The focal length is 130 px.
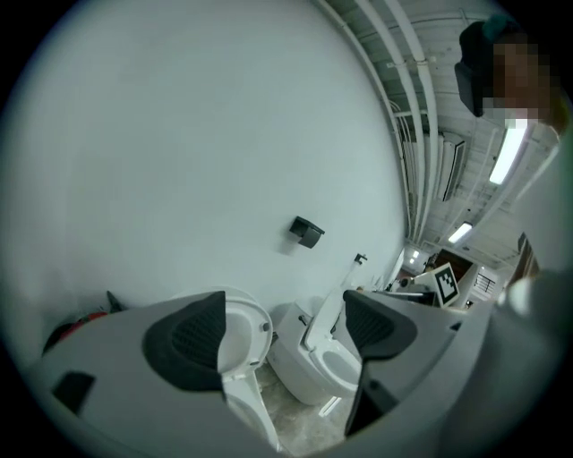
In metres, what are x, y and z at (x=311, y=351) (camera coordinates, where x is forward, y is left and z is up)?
(0.660, -0.158, -0.779)

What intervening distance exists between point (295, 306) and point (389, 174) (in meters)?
1.752

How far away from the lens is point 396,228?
2.358m

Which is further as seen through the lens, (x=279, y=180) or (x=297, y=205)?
(x=297, y=205)

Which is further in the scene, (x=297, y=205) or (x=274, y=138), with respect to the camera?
(x=297, y=205)

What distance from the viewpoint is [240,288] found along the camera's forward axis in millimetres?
703

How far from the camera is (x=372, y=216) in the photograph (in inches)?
54.23

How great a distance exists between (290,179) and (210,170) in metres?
0.370

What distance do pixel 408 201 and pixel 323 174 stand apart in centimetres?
269.3

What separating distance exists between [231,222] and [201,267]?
0.251 meters

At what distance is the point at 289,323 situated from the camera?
31.18 inches

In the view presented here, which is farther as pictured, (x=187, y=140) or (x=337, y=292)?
(x=337, y=292)

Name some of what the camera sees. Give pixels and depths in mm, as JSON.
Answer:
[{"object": "raised seat", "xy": [244, 332], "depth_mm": 359}]

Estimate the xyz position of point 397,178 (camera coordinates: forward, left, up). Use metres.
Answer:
(1.578, -1.615, 0.717)

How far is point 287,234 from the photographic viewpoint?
76.8cm

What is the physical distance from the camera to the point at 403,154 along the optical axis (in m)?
1.279

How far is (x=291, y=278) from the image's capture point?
922mm

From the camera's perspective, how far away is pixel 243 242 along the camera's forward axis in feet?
2.076
